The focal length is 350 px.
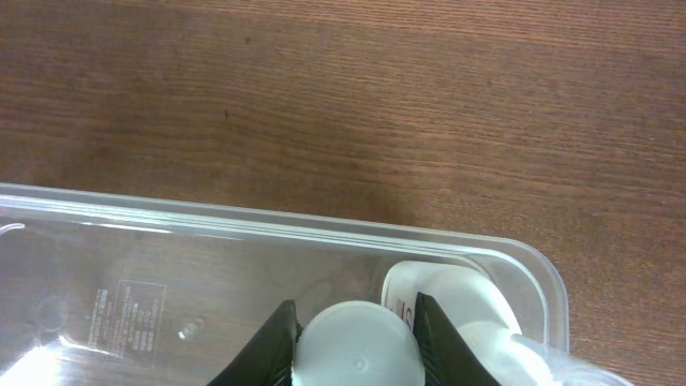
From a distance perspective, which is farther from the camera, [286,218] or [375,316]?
[286,218]

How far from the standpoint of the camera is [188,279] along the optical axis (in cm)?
21.1

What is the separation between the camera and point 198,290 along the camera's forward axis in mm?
209

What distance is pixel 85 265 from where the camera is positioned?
215 millimetres

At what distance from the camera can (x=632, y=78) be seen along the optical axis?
0.219m

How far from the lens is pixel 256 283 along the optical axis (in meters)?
0.208

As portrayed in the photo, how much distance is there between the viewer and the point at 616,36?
0.224m

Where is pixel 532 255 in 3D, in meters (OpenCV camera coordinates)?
(0.114, 0.038, 0.204)

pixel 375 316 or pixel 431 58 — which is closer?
pixel 375 316

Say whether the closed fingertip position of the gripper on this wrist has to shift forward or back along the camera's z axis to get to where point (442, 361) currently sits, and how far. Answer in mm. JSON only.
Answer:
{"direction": "back", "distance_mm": 31}

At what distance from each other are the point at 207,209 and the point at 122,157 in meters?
0.069

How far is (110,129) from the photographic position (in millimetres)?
229

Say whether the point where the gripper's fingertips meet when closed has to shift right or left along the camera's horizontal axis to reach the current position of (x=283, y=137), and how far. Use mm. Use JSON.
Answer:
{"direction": "left", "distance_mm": 36}

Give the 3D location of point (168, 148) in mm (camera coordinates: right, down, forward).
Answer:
(-111, -28, 225)

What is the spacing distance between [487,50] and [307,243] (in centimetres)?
17.0

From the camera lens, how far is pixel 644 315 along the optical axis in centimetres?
19.6

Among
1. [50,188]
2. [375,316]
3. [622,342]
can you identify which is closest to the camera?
[375,316]

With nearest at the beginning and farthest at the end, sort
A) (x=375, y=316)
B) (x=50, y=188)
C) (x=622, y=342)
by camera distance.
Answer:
(x=375, y=316) < (x=622, y=342) < (x=50, y=188)

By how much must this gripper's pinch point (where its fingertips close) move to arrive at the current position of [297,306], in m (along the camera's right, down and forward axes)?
(-0.025, 0.033, 0.111)

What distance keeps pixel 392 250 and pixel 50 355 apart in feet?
0.707

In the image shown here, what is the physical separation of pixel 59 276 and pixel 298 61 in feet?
0.667

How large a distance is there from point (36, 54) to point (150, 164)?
0.398 ft

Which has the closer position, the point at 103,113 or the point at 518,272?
the point at 518,272

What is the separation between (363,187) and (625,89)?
0.177 metres

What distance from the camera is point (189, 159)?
8.79 inches

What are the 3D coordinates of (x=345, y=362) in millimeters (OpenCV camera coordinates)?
(1, 42, 84)

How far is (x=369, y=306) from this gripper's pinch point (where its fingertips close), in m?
0.010
